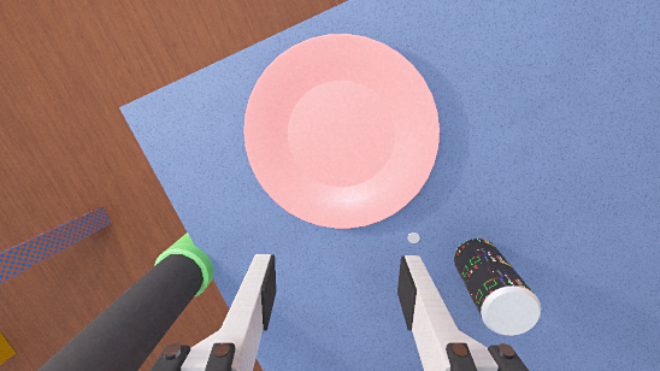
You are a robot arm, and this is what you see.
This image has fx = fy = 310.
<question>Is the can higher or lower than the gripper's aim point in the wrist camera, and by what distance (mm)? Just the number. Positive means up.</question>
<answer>-148</answer>
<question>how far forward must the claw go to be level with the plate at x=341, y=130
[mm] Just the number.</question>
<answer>301</answer>
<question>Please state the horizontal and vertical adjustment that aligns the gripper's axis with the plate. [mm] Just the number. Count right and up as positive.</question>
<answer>11, 5</answer>
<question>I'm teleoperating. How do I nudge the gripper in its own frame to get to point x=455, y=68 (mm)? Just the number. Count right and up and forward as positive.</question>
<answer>163, 90, 296</answer>
